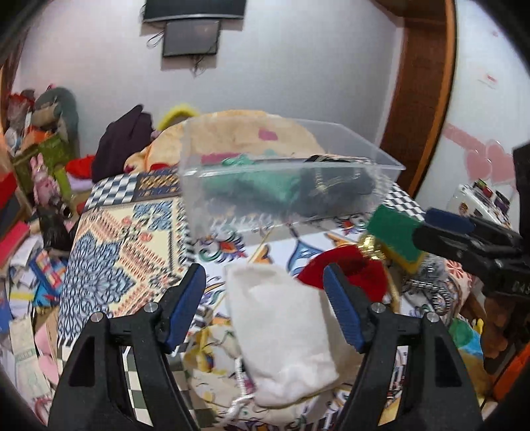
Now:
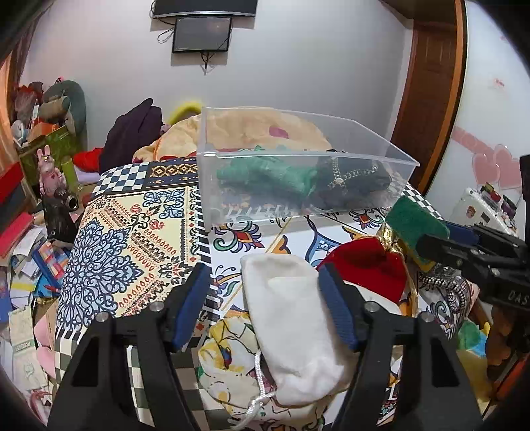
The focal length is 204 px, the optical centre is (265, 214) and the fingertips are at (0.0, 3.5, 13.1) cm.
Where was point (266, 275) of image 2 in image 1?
[248, 284]
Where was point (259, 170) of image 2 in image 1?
[242, 181]
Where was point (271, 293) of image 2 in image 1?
[252, 302]
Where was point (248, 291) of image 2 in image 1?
[231, 300]
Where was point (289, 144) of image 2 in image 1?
[277, 147]
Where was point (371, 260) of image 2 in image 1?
[353, 267]
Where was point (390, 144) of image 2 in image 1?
[375, 148]
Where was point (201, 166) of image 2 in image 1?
[185, 181]
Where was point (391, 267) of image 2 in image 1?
[371, 274]
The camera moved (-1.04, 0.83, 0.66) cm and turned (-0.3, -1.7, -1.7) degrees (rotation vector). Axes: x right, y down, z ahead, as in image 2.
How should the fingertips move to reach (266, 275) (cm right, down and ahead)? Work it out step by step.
Same point in image 1: (248, 284)
Lens distortion: too large to triangulate
Estimated depth ≈ 13.1 cm
Right of the camera = (x - centre x) * depth / focal length = (266 - 265) * 13.1 / 204 = 0.1 cm
Down from the camera = (y - centre y) * depth / focal length = (275 - 214) * 13.1 / 204 = 3.9 cm
From the fingertips = (right, down, depth) - fingertips = (0.1, 3.9, 13.1) - (0.0, 3.5, 13.1) = (0.1, 0.4, 0.0) cm
Between the fingers? yes
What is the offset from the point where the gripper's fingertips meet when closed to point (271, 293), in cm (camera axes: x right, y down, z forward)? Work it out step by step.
Same point in image 1: (252, 302)
Lens distortion: too large to triangulate
Estimated depth ≈ 11.8 cm
Right of the camera ≈ 0.4 cm
Down from the camera ≈ 4.9 cm
From the fingertips = (right, down, depth) - fingertips = (0.4, 4.9, 11.8) - (0.0, 3.5, 13.1) = (0.4, 1.4, -1.3) cm
Between the fingers? maybe
